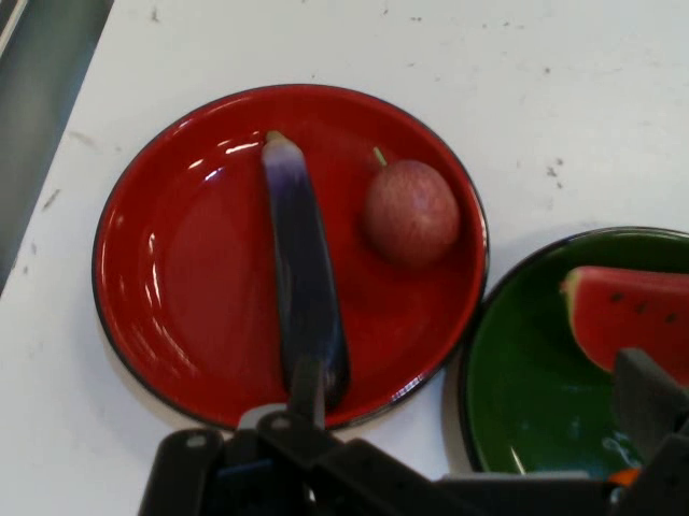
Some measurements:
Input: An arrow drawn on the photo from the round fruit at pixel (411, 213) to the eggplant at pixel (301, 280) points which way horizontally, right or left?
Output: Left
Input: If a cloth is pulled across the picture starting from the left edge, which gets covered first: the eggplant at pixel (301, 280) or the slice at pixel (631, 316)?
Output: The eggplant
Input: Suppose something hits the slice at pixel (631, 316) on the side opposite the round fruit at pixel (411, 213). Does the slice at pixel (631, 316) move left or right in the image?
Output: Left
